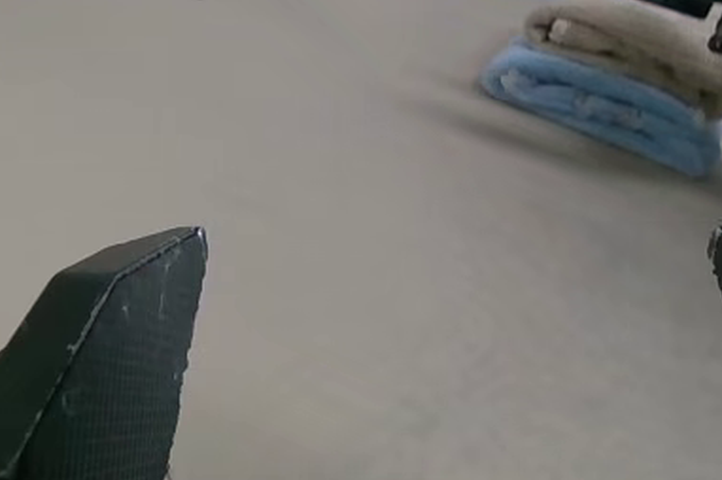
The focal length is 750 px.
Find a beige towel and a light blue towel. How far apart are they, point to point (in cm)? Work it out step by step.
Beige towel: at (620, 34), depth ≈ 44.8 cm
Light blue towel: at (590, 101), depth ≈ 45.8 cm
Gap across the image ≈ 4.2 cm
Depth gap = 45.8 − 44.8 = 1.0 cm
Total distance = √(gap across the image² + depth gap²) = √(4.2² + 1.0²) = 4.3 cm
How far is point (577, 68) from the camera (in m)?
0.463
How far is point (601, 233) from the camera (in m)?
0.356
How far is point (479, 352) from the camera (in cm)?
26.1
